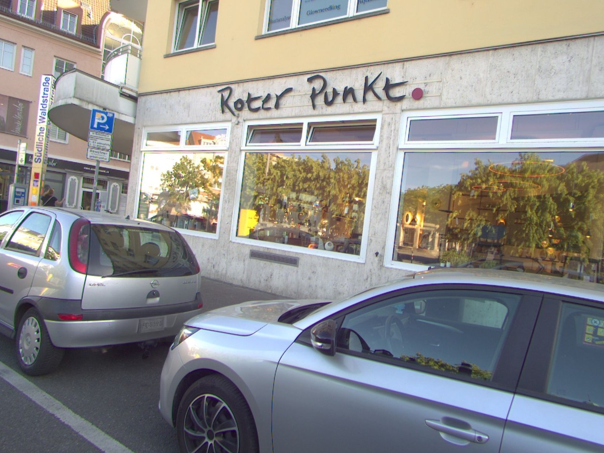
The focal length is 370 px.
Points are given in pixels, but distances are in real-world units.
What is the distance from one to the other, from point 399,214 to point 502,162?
6.67ft

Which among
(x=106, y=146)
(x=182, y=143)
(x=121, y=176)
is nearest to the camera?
(x=106, y=146)

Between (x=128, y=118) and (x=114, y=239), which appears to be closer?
(x=114, y=239)

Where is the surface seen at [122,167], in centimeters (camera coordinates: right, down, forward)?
(-1237, -394, 2645)

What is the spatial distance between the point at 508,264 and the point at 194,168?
31.2 feet

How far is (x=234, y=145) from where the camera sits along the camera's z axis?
8408 millimetres

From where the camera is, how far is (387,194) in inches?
252

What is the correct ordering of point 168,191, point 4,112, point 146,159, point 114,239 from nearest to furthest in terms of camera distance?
point 114,239, point 146,159, point 168,191, point 4,112

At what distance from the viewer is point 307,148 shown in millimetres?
7371

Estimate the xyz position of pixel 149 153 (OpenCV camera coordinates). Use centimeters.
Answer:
(-402, -187, 1012)

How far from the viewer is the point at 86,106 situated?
378 inches

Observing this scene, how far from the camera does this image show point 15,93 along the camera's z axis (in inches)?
905

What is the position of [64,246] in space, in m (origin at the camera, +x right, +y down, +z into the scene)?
(-2.05, 0.17, 3.32)

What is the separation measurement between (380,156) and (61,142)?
2483 centimetres

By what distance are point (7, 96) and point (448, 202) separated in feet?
83.5

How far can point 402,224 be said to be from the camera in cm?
675

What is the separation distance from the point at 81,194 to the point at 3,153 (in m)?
4.42

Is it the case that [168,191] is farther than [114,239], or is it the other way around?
[168,191]

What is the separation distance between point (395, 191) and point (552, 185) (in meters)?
8.83

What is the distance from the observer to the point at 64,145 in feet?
80.4

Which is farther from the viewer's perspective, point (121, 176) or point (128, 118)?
point (121, 176)

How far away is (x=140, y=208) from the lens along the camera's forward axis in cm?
1036

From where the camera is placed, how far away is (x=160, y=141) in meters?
10.8
